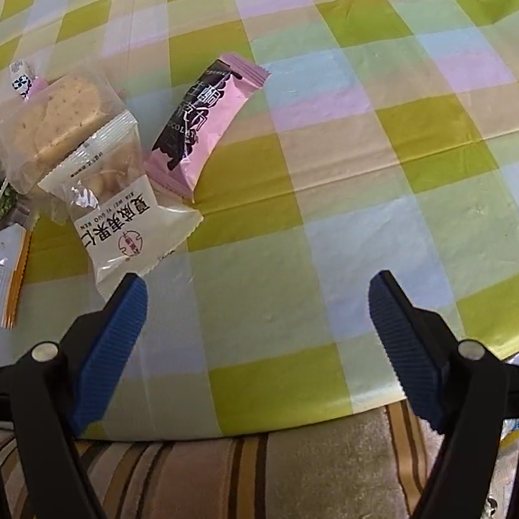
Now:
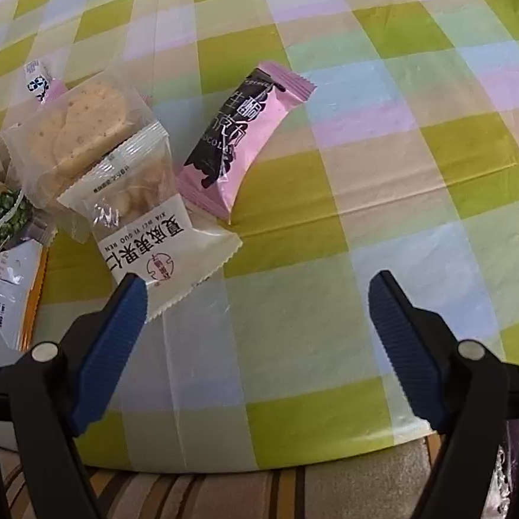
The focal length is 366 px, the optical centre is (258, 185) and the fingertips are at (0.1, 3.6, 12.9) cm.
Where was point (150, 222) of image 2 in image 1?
[120, 202]
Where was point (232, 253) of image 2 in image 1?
[194, 228]
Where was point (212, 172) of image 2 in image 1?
[175, 155]
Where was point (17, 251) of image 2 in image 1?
[2, 234]
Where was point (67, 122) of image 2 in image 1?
[47, 115]
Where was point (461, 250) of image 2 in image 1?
[414, 223]
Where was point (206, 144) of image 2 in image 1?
[170, 129]
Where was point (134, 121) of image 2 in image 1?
[107, 111]
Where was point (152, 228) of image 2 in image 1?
[122, 207]
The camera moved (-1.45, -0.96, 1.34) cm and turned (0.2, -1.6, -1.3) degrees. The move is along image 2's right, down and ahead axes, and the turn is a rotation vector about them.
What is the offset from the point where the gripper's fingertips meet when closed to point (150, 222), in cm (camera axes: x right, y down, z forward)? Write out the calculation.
Match in image 1: (120, 202)
Lens distortion: small
Without the rotation = (120, 202) rotated by (-0.2, 1.6, 1.3) degrees = (131, 200)
Parallax in y = 200 − 222 = -22 px
Pixels from centre = 200 − 185 = 15 px
Depth = (focal length × move down − pixels from centre × move ahead) ÷ parallax = (366 × (-0.96) − 15 × 1.34) ÷ (-22) = (-351.36 − 20.1) ÷ (-22) = -371.46 ÷ (-22) = 16.9 cm
Right of the camera ≈ -5.2 cm
Down from the camera ≈ 1.8 cm
Offset = (right, down, depth) − fingertips = (-5.2, 1.8, 16.9) − (0.1, 3.6, 12.9) = (-5.3, -1.8, 4.0) cm
Between the fingers? no
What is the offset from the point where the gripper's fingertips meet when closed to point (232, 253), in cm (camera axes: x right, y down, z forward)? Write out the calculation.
Match in image 1: (194, 228)
Lens distortion: small
Without the rotation = (194, 228) rotated by (-0.2, 1.6, 1.3) degrees = (203, 228)
Parallax in x = 203 − 232 = -29 px
Pixels from centre = 203 − 258 = -55 px
Depth = (focal length × move right − pixels from centre × move ahead) ÷ parallax = (366 × (-1.45) − (-55) × 1.34) ÷ (-29) = (-530.7 − (-73.7)) ÷ (-29) = -457 ÷ (-29) = 15.8 cm
Right of the camera = (x − centre x) × depth ÷ focal length = (232 − 258) × 15.8 ÷ 366 = -1.1 cm
Down from the camera = (y − centre y) × depth ÷ focal length = (253 − 185) × 15.8 ÷ 366 = 2.9 cm
Offset = (right, down, depth) − fingertips = (-1.1, 2.9, 15.8) − (0.1, 3.6, 12.9) = (-1.2, -0.7, 2.9) cm
Between the fingers? no
